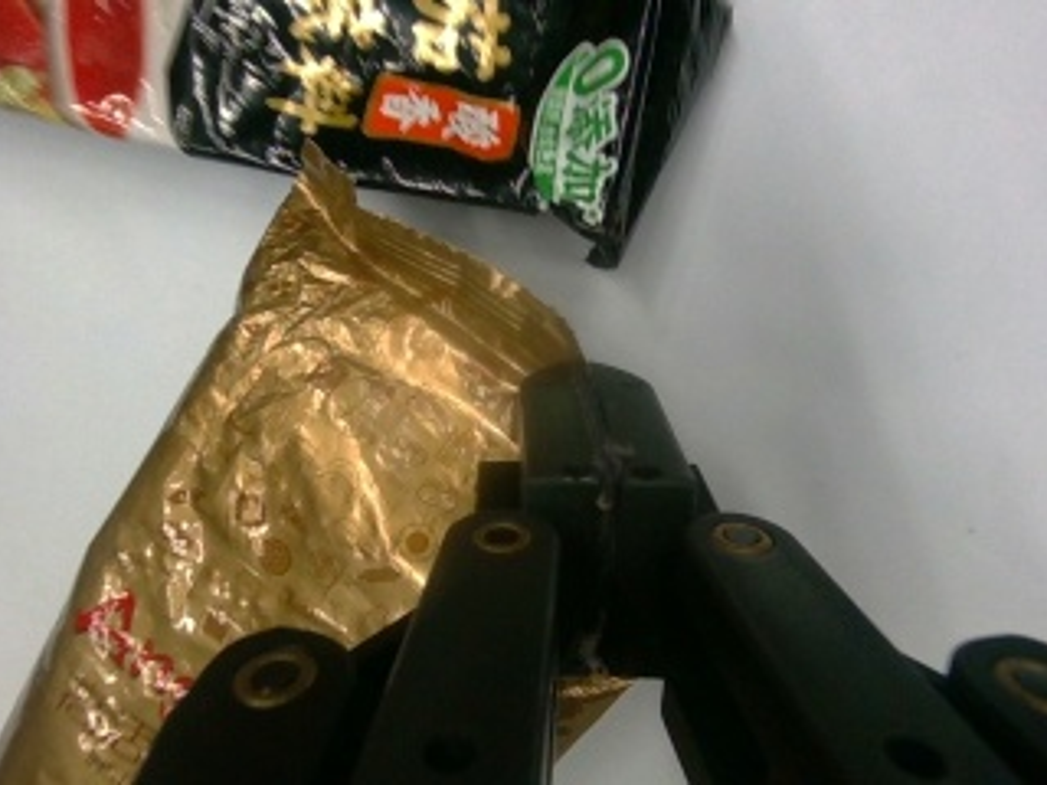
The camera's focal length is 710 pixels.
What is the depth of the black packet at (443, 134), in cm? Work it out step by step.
Actual span ≈ 10.6 cm
Edges: (175, 134), (678, 134)
Span in the image = 678 - 175 = 503 px
Depth = focal length · actual span / span in the image = 710 · 10.6 / 503 = 15.0 cm
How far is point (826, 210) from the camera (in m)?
0.172
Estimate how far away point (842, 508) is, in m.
0.166
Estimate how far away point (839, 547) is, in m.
0.166
